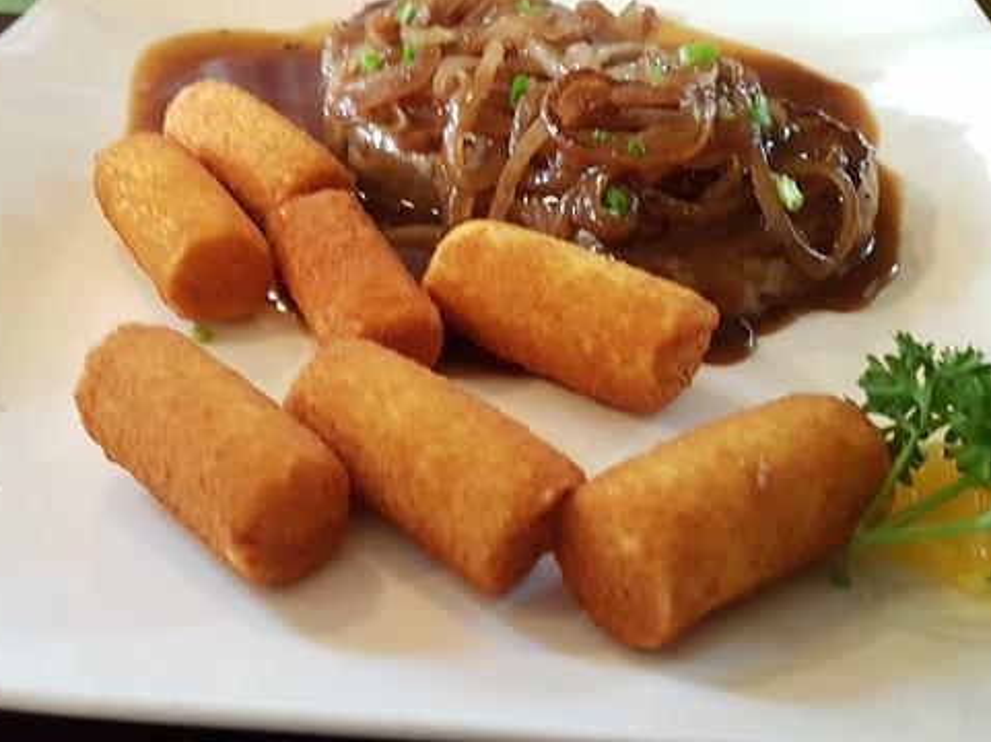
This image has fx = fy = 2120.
Q: What's the grasp width for the potato croquette at pixel (718, 516)?
A. 3.0 centimetres B. 5.7 centimetres
A: A.
Q: From the image, estimate how long the potato croquette at pixel (718, 516) really is.
A. 6.3 centimetres B. 9.7 centimetres
A: A.
Q: How far back from the lens is the potato croquette at pixel (718, 516)?
A. 69.0 centimetres B. 21.3 centimetres C. 38.3 centimetres
A: C.
